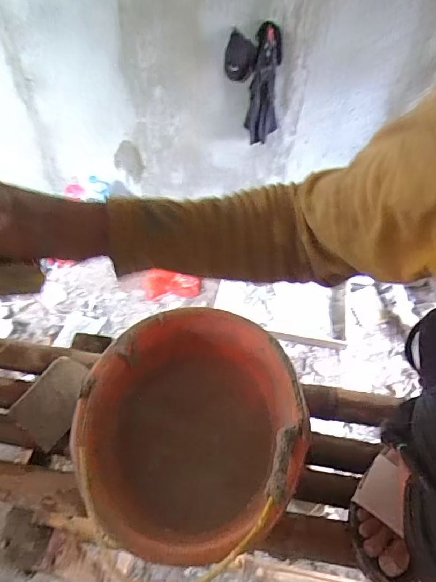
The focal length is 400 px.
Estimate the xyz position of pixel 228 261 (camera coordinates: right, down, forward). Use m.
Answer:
(0.010, -0.026, 0.351)

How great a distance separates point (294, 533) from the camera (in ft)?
1.75

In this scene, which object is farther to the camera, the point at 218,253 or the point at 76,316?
the point at 76,316

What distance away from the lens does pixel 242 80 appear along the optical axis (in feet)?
8.01

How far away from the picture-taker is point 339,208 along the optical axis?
0.953ft

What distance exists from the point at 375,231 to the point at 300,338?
2421 millimetres

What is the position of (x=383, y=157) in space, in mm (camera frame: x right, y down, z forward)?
(110, -89, 263)

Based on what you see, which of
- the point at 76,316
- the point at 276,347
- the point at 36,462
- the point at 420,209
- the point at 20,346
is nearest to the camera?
the point at 420,209

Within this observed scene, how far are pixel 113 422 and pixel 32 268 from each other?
0.861ft

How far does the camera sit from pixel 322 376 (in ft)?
8.24

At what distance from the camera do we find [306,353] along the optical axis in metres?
2.61

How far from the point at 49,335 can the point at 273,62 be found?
223.2cm

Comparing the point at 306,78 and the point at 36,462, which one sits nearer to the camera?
the point at 36,462

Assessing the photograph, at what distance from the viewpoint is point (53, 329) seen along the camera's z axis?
8.719 feet

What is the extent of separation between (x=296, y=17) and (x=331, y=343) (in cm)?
193.7

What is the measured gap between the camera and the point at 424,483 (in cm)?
28.4

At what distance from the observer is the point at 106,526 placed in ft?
1.22

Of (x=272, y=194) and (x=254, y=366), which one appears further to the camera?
(x=254, y=366)

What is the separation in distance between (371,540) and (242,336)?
1.019 feet

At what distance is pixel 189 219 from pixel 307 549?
474 mm

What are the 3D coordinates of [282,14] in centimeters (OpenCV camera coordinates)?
(34.8, -150.4, 215.6)

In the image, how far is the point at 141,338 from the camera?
0.52 metres

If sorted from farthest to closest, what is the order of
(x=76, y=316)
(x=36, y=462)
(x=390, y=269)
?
1. (x=76, y=316)
2. (x=36, y=462)
3. (x=390, y=269)
